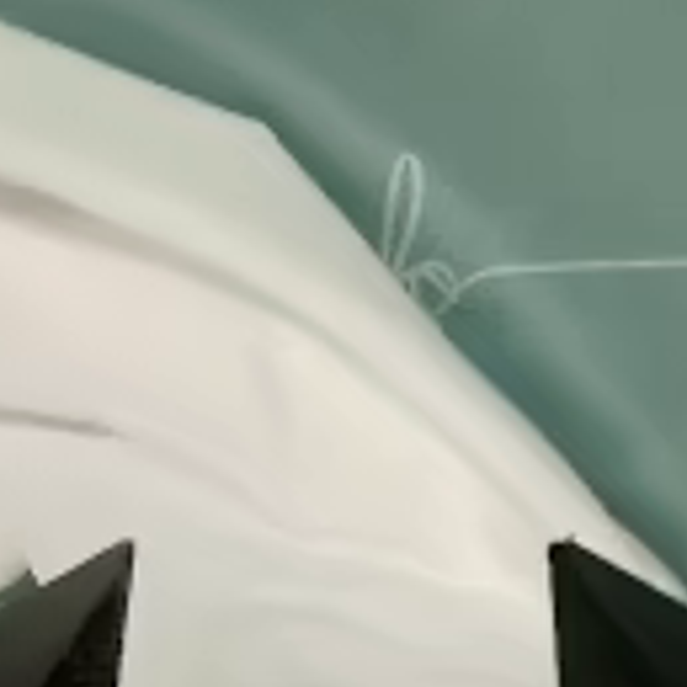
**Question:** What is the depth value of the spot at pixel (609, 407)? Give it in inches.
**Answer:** 10.8 in

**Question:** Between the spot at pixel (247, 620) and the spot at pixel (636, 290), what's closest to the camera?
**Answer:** The spot at pixel (636, 290)

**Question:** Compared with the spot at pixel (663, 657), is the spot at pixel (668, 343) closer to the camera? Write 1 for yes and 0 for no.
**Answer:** 0

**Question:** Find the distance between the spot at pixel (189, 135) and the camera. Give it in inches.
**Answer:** 10.9 in

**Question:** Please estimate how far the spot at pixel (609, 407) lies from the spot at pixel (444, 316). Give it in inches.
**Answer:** 1.7 in

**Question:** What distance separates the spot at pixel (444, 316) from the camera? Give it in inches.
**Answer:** 11.1 in

